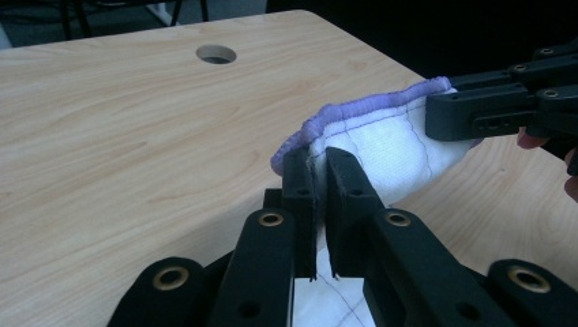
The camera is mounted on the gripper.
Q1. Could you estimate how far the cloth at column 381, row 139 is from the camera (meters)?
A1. ~0.121 meters.

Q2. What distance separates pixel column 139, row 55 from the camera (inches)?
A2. ~13.3 inches.

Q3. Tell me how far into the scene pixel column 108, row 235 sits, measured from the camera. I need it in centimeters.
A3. ~19.0 centimeters.

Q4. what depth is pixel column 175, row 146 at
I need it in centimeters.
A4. ~25.3 centimeters.

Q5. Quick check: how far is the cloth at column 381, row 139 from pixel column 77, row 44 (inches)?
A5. ~14.4 inches.

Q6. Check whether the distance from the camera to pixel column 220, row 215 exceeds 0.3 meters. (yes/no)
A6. No.

